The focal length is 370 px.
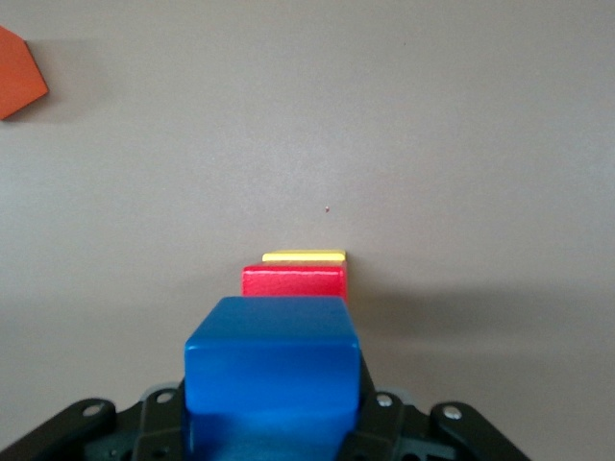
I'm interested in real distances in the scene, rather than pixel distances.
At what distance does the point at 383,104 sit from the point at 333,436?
0.22 metres

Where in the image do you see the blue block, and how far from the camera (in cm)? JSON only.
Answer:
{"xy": [272, 354], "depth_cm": 11.2}

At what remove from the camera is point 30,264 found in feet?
0.98

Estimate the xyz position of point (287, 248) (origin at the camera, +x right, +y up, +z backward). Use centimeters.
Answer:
(-1.6, -1.2, -27.4)

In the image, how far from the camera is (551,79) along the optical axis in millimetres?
252

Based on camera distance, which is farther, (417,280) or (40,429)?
(417,280)

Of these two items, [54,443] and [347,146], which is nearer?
[54,443]

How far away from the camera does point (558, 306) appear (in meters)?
0.25

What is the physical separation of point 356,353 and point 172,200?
21.8cm

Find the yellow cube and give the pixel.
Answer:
[304,257]

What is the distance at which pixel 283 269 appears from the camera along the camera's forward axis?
0.568 feet

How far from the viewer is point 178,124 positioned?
28.4 centimetres

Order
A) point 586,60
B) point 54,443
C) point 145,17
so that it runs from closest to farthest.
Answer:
point 54,443, point 586,60, point 145,17

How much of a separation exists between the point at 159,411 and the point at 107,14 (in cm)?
31.0

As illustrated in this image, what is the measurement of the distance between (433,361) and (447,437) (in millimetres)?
172

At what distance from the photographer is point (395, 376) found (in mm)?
265

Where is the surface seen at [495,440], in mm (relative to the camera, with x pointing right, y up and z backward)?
(48, -54, -96)

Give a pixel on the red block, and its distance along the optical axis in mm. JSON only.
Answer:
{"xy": [294, 283], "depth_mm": 172}

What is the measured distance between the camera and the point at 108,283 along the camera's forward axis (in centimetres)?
29.1

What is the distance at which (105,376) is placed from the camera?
0.956 ft
